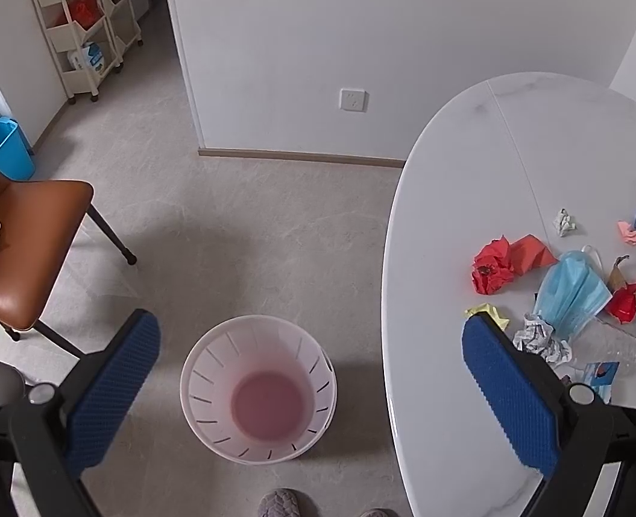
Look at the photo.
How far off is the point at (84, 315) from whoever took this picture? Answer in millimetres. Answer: 1142
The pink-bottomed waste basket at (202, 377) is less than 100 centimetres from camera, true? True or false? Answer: True.
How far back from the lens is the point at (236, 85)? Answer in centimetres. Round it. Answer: 122
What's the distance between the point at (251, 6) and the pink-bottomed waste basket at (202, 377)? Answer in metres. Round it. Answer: 1.04
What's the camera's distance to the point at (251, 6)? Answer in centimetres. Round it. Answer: 94
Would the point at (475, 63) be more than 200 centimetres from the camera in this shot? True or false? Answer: False.
